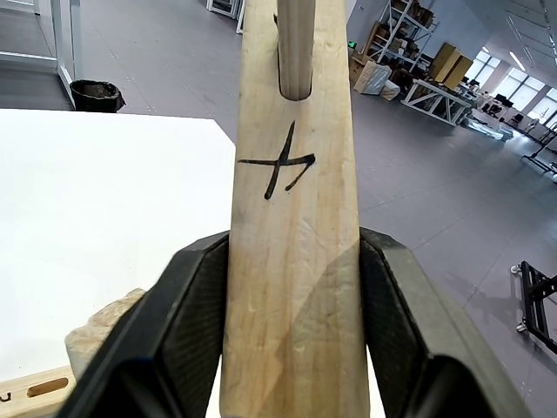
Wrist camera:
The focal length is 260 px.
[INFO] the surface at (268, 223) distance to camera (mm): 83
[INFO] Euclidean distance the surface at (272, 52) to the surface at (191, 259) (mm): 76
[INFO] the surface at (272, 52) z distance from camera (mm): 93
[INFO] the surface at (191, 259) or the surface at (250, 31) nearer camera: surface at (191, 259)
